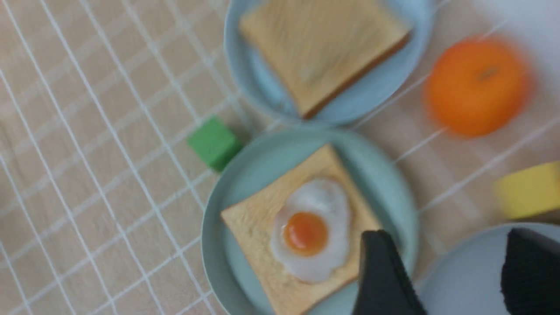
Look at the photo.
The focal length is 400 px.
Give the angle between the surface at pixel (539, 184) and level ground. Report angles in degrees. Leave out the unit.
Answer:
4
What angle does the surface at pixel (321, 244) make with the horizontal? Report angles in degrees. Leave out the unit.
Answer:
13
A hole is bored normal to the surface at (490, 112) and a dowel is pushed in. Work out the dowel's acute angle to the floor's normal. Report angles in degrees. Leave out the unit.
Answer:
47
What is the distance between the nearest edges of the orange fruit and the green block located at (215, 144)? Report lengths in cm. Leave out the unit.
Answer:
16
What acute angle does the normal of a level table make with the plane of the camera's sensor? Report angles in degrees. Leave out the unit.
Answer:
75
